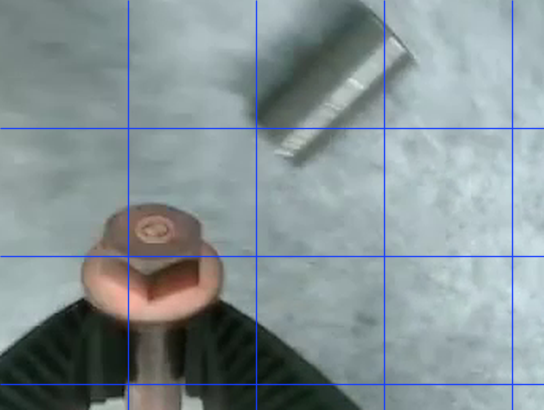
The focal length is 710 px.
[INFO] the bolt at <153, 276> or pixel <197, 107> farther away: Pixel <197, 107>
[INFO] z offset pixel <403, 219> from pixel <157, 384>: 0.061 m
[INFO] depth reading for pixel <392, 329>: 0.197 m
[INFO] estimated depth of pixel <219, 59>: 0.169 m
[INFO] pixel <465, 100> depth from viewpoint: 0.175 m
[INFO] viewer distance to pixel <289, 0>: 0.164 m
